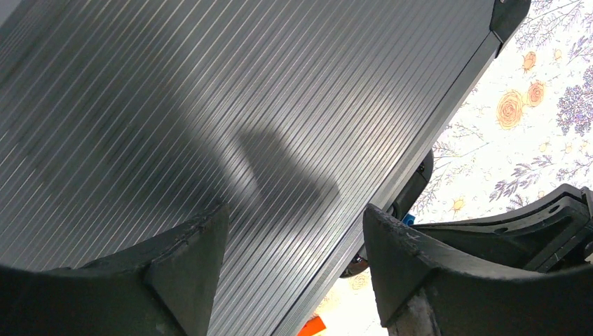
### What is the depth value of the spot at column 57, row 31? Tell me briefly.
About 11.8 centimetres from the camera.

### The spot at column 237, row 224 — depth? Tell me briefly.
Estimated at 15.4 centimetres.

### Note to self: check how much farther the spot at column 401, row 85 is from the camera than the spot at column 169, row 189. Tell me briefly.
Just about 2.9 centimetres.

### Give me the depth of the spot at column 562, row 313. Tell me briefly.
Roughly 4.0 centimetres.

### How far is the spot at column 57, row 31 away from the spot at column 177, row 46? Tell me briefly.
Around 4.4 centimetres.

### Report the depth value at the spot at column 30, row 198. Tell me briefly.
Close to 12.4 centimetres.

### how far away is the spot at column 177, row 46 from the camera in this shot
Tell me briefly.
The camera is 13.2 centimetres from the spot at column 177, row 46.

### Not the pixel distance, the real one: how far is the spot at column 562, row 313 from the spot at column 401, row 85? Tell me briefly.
roughly 14.8 centimetres

